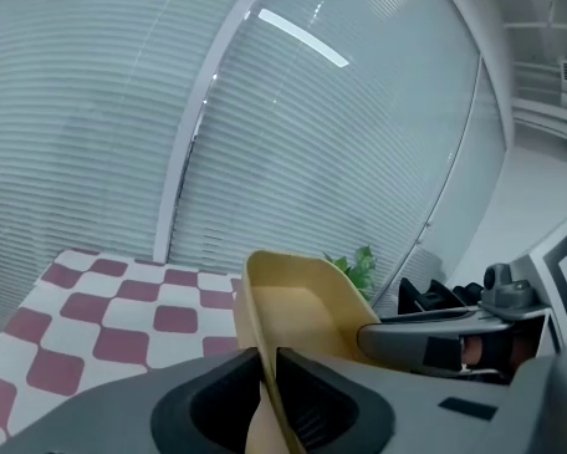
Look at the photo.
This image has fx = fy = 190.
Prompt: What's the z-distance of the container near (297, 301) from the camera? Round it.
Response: 0.17 metres

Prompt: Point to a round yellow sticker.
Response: not found

